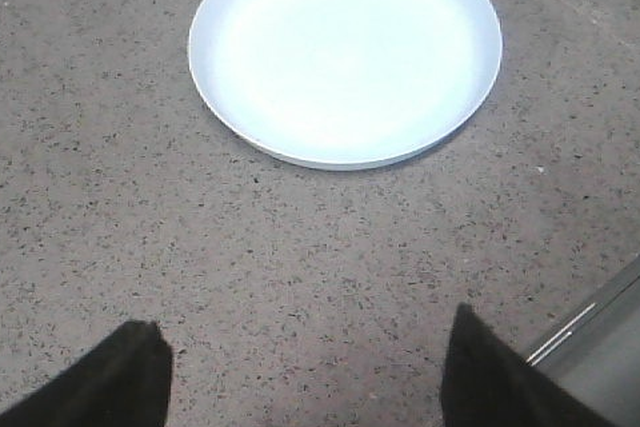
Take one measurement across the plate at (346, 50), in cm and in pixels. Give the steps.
Real size ≈ 18.1 cm
Edge pixels: (188, 51), (500, 51)
Size in pixels = 500 − 188 = 312 px
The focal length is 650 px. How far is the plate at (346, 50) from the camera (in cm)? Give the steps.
Distance from the camera = focal length × real size ÷ size in pixels = 650 × 18.1 ÷ 312 = 37.7 cm
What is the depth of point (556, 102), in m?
0.379
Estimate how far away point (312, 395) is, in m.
0.300
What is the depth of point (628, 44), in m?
0.399
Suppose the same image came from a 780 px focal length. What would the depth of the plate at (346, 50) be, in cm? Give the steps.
Distance from the camera = focal length × real size ÷ size in pixels = 780 × 18.1 ÷ 312 = 45.3 cm
